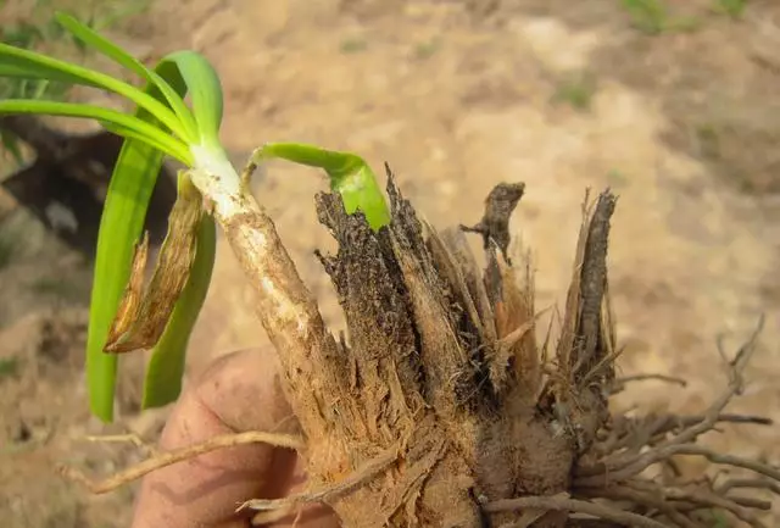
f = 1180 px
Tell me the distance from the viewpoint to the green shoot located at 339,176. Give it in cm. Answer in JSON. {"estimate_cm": 18.5}
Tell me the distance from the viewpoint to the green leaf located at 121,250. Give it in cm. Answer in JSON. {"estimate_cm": 19.0}
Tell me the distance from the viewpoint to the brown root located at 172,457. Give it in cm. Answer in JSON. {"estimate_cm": 17.5}
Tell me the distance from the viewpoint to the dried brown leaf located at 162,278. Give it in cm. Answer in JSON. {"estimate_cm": 17.9}
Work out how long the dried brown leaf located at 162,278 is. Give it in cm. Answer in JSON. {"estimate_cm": 2.7}
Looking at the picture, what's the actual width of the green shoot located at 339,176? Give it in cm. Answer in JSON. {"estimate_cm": 0.6}
